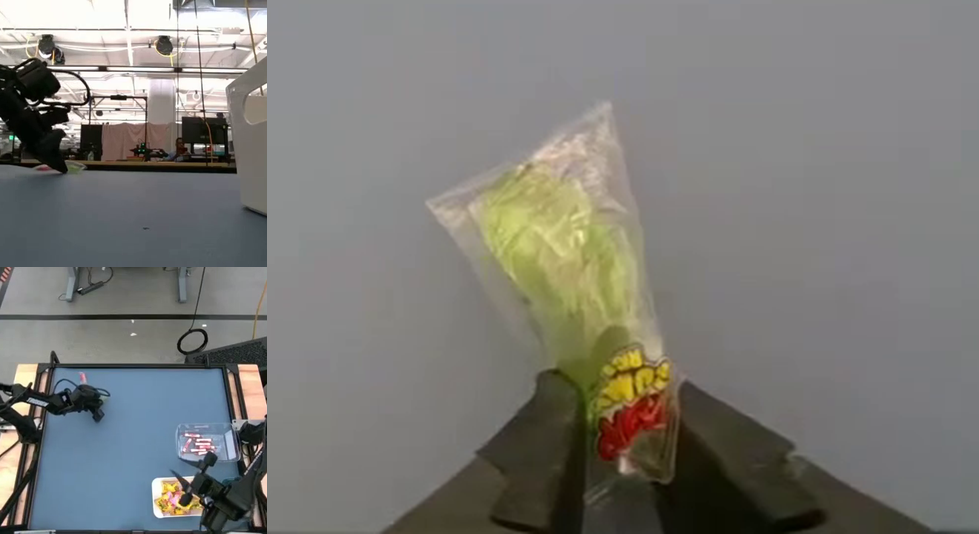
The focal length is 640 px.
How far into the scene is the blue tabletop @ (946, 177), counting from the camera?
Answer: 136 millimetres
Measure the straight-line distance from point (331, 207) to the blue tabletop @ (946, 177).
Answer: 125 millimetres
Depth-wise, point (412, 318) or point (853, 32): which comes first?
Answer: Point (412, 318)
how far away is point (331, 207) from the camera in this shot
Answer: 127 millimetres
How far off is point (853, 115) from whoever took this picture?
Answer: 142 millimetres
